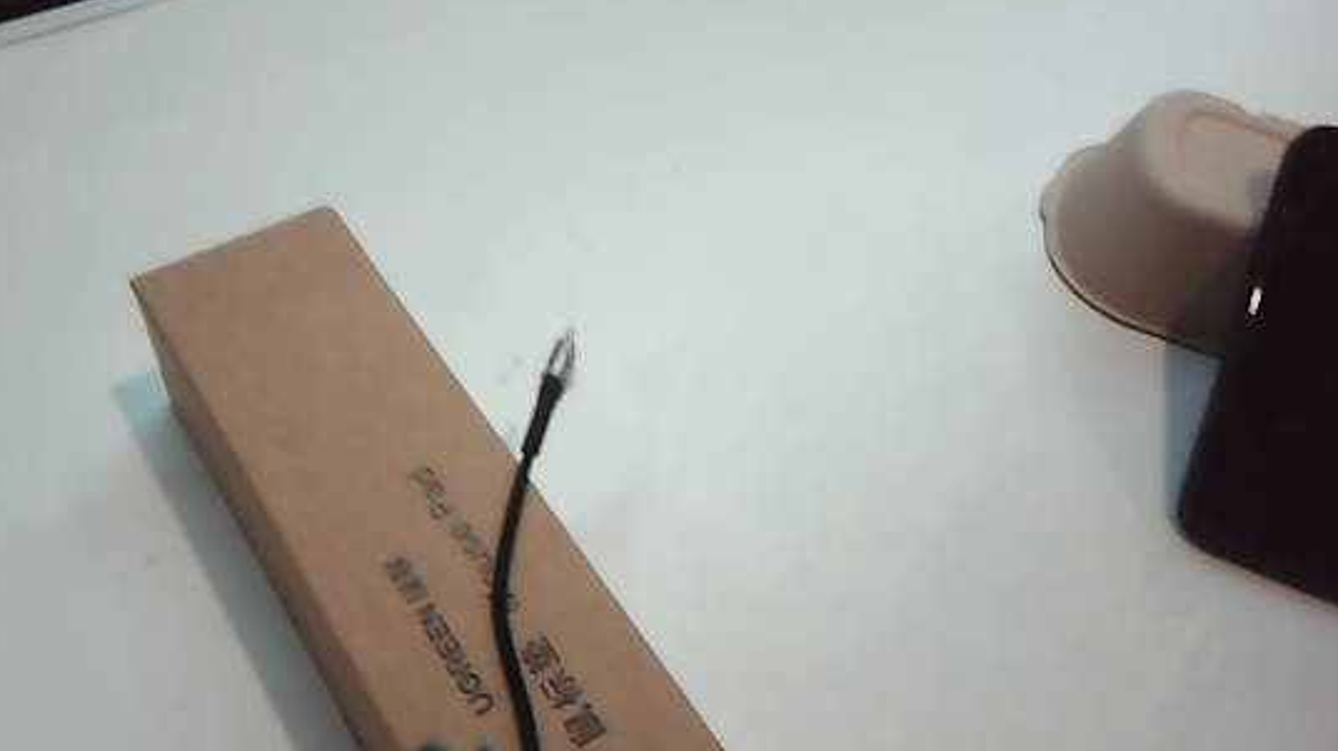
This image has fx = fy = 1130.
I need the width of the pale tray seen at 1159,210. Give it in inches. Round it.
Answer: 3 in.
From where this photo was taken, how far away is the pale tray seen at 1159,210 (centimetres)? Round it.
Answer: 44 cm.
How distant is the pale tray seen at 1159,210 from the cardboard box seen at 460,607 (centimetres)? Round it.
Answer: 32 cm.
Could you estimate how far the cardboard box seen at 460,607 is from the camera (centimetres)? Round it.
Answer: 29 cm.
